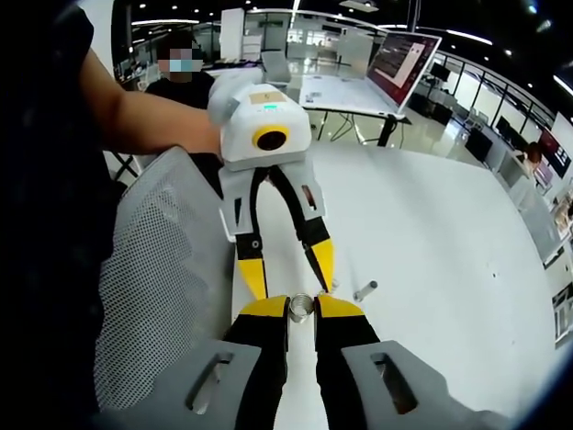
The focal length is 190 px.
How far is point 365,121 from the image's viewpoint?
2.51 m

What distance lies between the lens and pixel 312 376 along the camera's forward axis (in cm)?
18.7

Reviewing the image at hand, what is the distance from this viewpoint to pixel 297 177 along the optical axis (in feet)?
0.59

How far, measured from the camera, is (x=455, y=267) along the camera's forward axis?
0.923ft

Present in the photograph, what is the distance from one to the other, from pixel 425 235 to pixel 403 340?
0.23 metres

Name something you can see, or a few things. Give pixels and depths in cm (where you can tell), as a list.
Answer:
- mesh chair (160,272)
- spring (301,307): 11.9 cm

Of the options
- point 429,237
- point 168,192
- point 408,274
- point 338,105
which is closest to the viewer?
point 168,192

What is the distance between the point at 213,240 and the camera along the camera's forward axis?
0.28 metres

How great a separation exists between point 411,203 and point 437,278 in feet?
0.63

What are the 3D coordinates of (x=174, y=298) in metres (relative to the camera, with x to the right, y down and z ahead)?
(-0.134, 0.098, 0.187)

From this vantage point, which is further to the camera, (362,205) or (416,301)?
(362,205)

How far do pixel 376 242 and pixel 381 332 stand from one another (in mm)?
162

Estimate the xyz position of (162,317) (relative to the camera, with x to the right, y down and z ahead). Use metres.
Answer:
(-0.138, 0.113, 0.162)

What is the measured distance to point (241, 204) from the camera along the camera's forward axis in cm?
16.6

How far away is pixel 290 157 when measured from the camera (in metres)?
0.17

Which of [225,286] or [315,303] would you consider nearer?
[315,303]

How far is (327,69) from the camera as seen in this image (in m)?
3.59

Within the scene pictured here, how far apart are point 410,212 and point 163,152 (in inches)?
18.68
